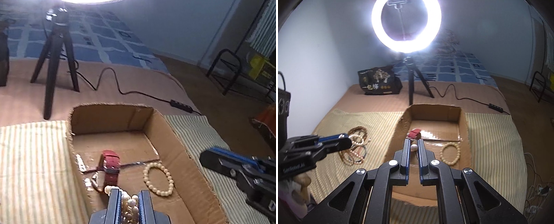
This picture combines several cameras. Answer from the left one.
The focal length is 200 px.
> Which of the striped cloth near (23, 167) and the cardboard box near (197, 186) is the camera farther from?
The cardboard box.
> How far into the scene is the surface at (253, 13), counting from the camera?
186.4 cm.
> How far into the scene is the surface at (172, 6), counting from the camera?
164.9 cm.
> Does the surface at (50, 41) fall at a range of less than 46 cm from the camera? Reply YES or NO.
YES.
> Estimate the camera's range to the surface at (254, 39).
161.8 cm.
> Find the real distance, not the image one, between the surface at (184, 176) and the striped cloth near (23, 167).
25.7 cm.
